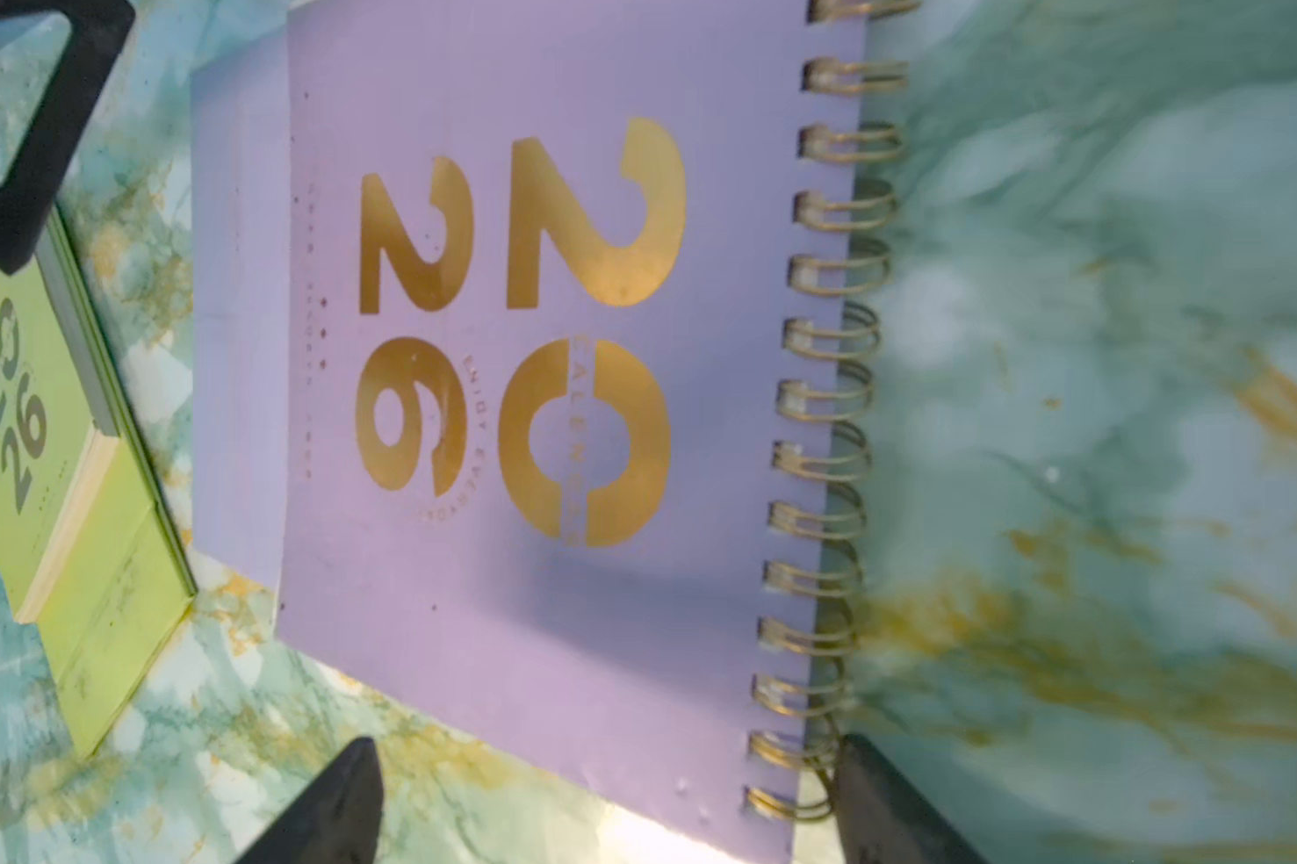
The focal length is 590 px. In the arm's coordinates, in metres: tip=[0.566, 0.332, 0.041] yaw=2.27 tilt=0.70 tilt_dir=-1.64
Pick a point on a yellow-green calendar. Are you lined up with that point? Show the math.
Yellow-green calendar: at (53, 449)
Spot straight below the gripper: (649, 720)
Gap right in the image ≈ -0.289 m
Gap up in the image ≈ 0.045 m
Image right, in the arm's axes = (cos(yaw), sin(yaw)) = (cos(2.27), sin(2.27)) = (-0.644, 0.765)
Image up, in the arm's axes = (-sin(yaw), cos(yaw)) = (-0.765, -0.644)
Move = gap right · image right + gap up · image up = -0.289 · (-0.644, 0.765) + 0.045 · (-0.765, -0.644) = (0.152, -0.250) m
Target = tip + move = (0.566, 0.332) + (0.152, -0.250) = (0.718, 0.082) m
Distance to move = √(0.152² + (-0.250)²) = 0.293 m
Lined up (within 0.02 m)? 0.293 ≥ 0.02, so no
